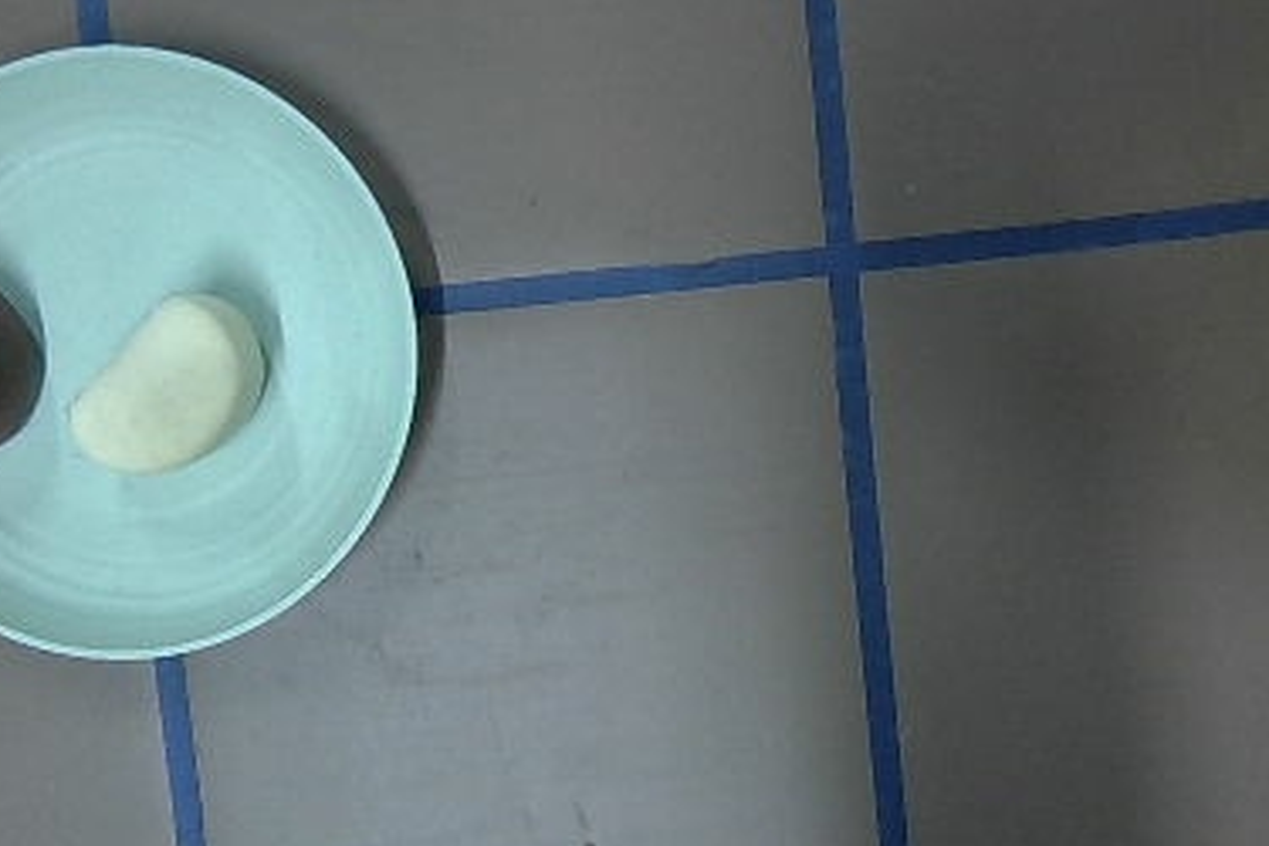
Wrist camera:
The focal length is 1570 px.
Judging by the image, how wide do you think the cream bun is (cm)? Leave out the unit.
4
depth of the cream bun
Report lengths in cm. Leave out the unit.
49
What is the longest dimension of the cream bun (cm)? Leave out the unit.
6
